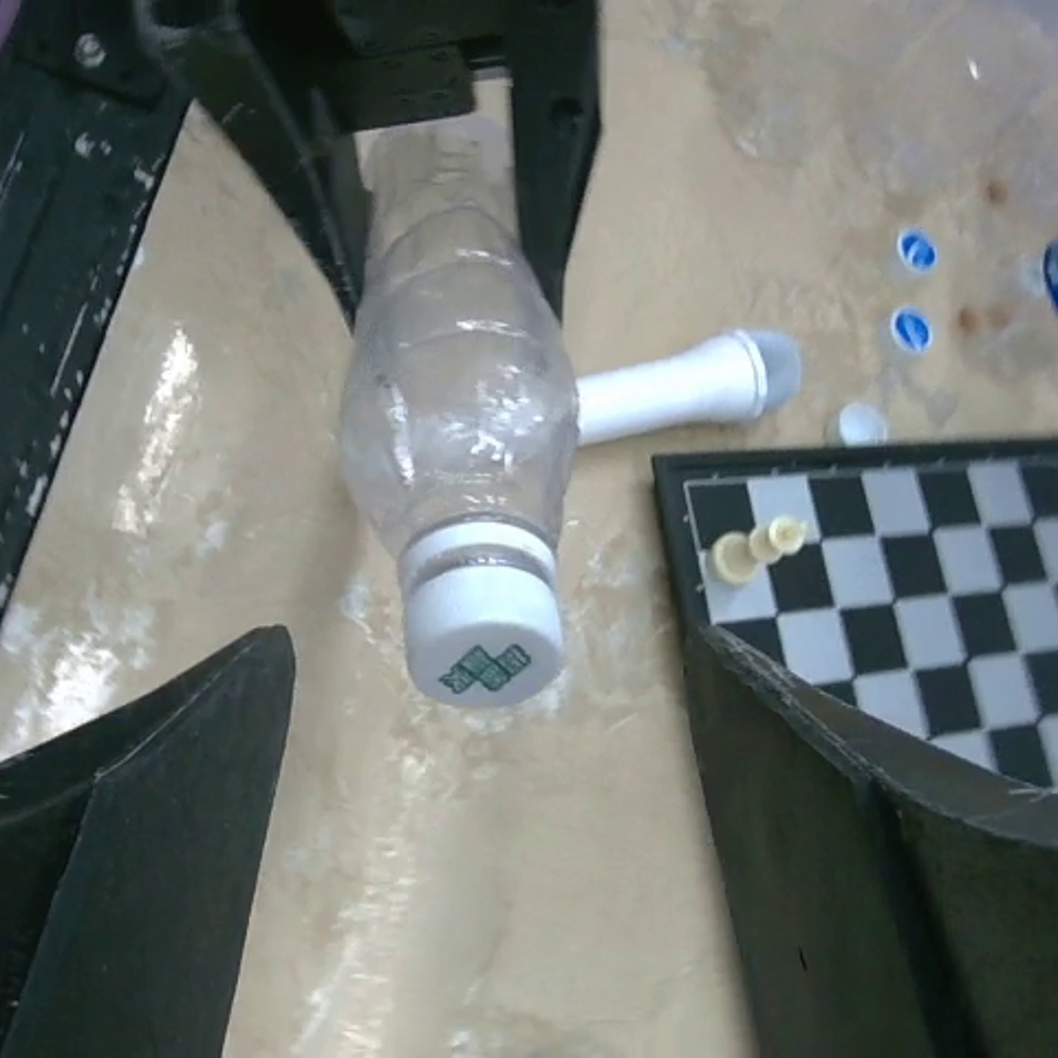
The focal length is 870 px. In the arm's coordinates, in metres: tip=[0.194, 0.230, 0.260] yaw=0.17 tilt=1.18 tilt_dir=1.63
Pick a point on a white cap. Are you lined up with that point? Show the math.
White cap: at (481, 622)
Where the gripper would land if lowered vertically: (480, 650)
Error right in the picture ≈ 0.000 m
Error up in the picture ≈ 0.004 m
Picture right, in the arm's axes = (cos(yaw), sin(yaw)) = (cos(0.17), sin(0.17)) = (0.986, 0.169)
Picture up, in the arm's axes = (-sin(yaw), cos(yaw)) = (-0.169, 0.986)
Move = error right * picture right + error up * picture up = 0.000 * (0.986, 0.169) + 0.004 * (-0.169, 0.986) = (-0.001, 0.004) m
New position = tip + move = (0.194, 0.230) + (-0.001, 0.004) = (0.193, 0.234) m
Length of the move = sqrt((-0.001)^2 + 0.004^2) = 0.004 m
Lined up (within 0.02 m)? 0.004 < 0.02, so yes
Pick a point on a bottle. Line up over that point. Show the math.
Bottle: at (457, 439)
Where the gripper would land if lowered vertically: (480, 650)
Error right in the picture ≈ -0.002 m
Error up in the picture ≈ 0.045 m
Picture right, in the arm's axes = (cos(yaw), sin(yaw)) = (cos(0.17), sin(0.17)) = (0.986, 0.169)
Picture up, in the arm's axes = (-sin(yaw), cos(yaw)) = (-0.169, 0.986)
Move = error right * picture right + error up * picture up = -0.002 * (0.986, 0.169) + 0.045 * (-0.169, 0.986) = (-0.010, 0.044) m
New position = tip + move = (0.194, 0.230) + (-0.010, 0.044) = (0.184, 0.274) m
Length of the move = sqrt((-0.010)^2 + 0.044^2) = 0.045 m
Lined up to begin with (within 0.02 m)? 0.045 >= 0.02, so no
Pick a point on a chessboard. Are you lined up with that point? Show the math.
Chessboard: at (975, 596)
Where the gripper would land if lowered vertically: (480, 650)
Error right in the picture ≈ 0.332 m
Error up in the picture ≈ 0.080 m
Picture right, in the arm's axes = (cos(yaw), sin(yaw)) = (cos(0.17), sin(0.17)) = (0.986, 0.169)
Picture up, in the arm's axes = (-sin(yaw), cos(yaw)) = (-0.169, 0.986)
Move = error right * picture right + error up * picture up = 0.332 * (0.986, 0.169) + 0.080 * (-0.169, 0.986) = (0.314, 0.135) m
New position = tip + move = (0.194, 0.230) + (0.314, 0.135) = (0.508, 0.365) m
Length of the move = sqrt(0.314^2 + 0.135^2) = 0.342 m
Lined up (within 0.02 m)? 0.342 >= 0.02, so no
